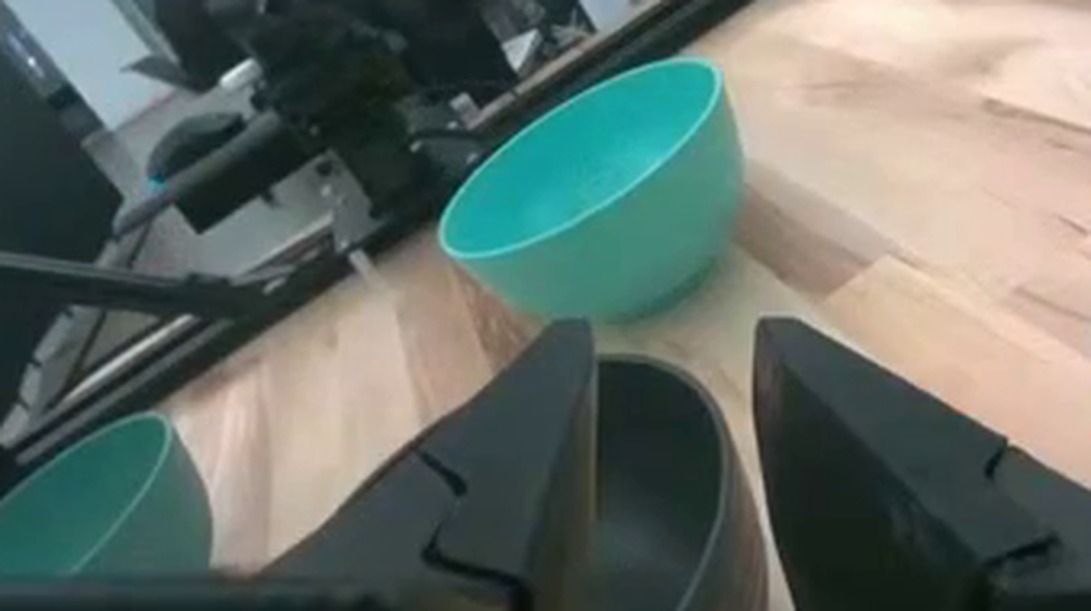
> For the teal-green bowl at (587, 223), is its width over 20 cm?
nope
